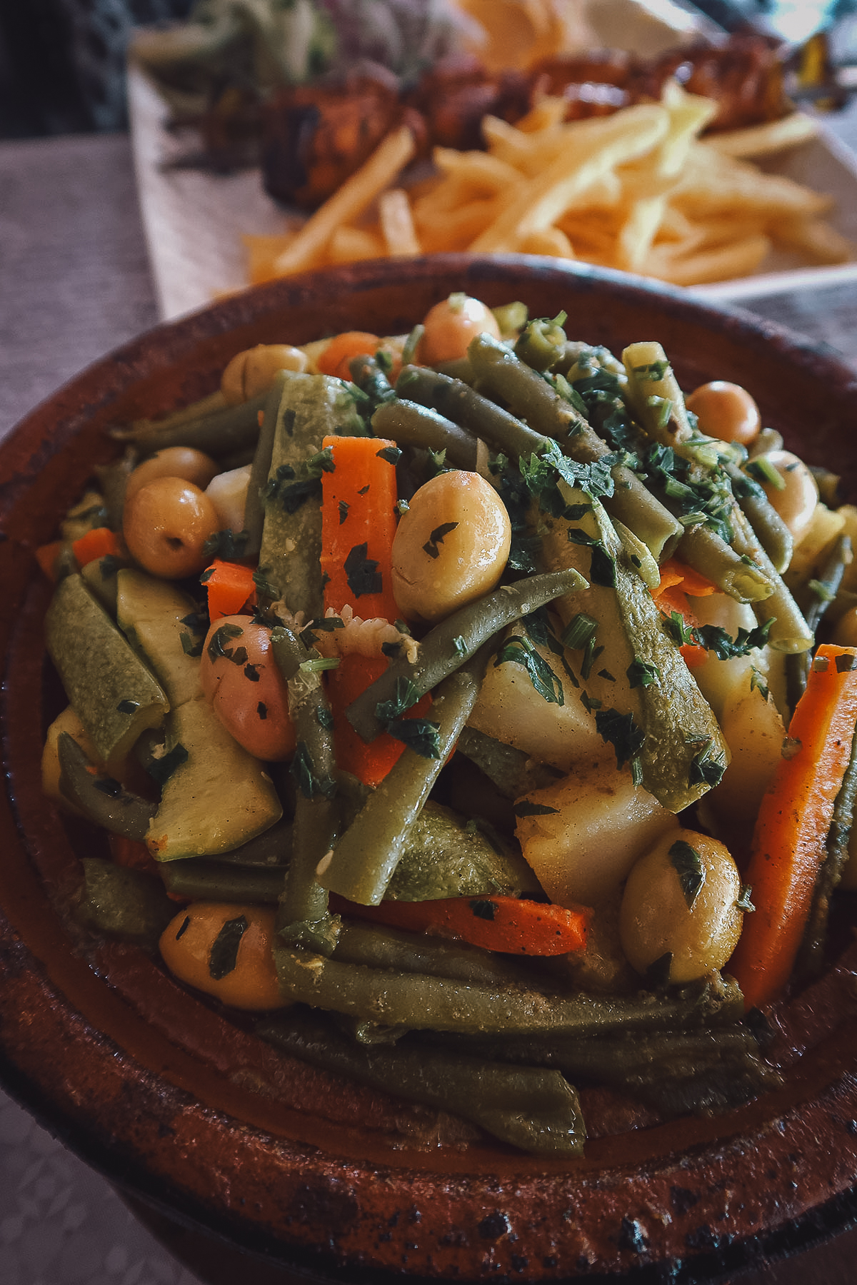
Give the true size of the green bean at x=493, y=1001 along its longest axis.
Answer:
7 centimetres
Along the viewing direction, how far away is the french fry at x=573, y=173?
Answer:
33 centimetres
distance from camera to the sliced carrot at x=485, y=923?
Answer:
17 centimetres
